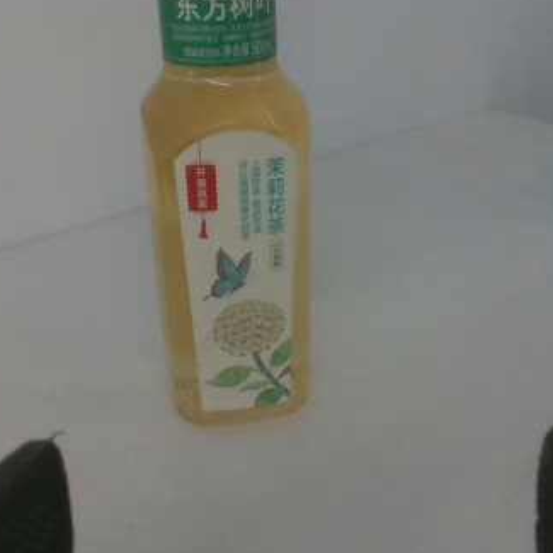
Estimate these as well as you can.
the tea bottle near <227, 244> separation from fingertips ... 16.9 cm
